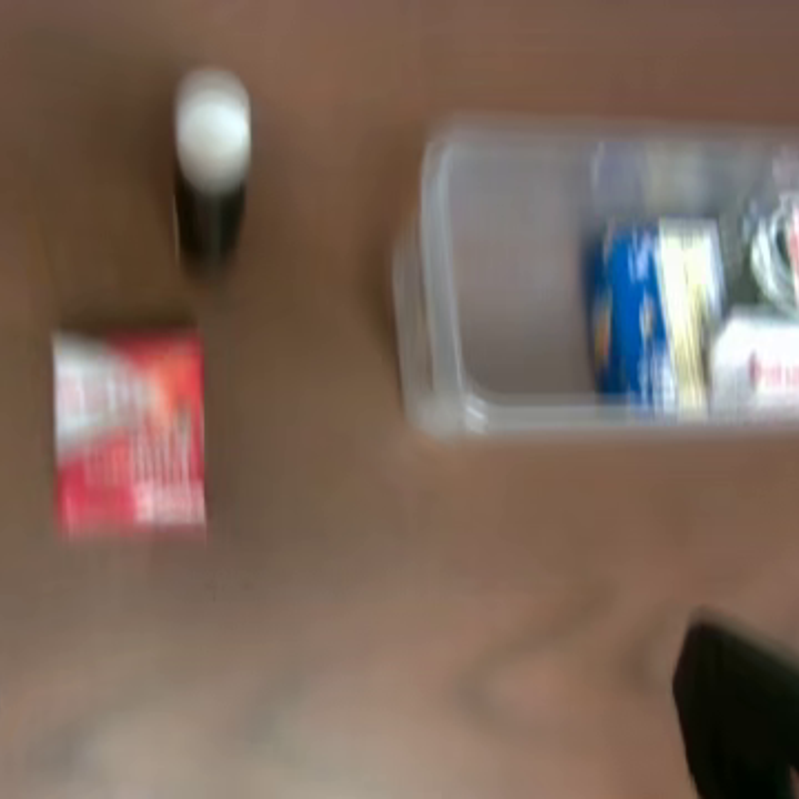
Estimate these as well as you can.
**If someone blew on the white cap @ (214, 109) from the side facing the middle of the photo, which way would it drift in the image, right or left?**
Left

**Would the white cap @ (214, 109) be on the right or left hand side of a person facing the camera head-on?**
Right

